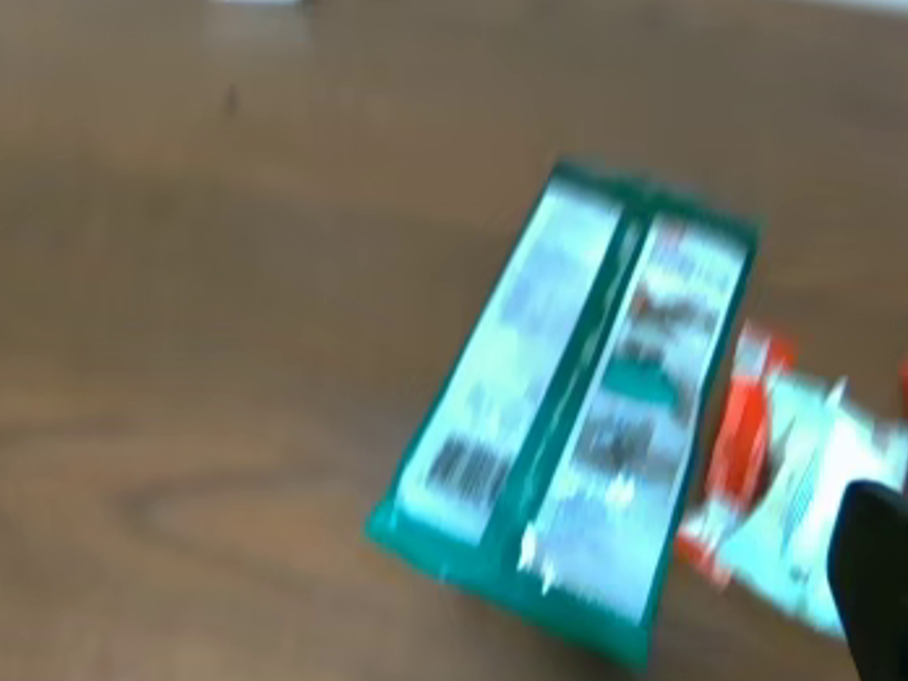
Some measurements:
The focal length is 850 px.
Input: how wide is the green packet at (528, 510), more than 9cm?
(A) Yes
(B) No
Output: (A) Yes
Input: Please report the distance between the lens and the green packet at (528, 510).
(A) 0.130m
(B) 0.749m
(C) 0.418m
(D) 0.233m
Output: (C) 0.418m
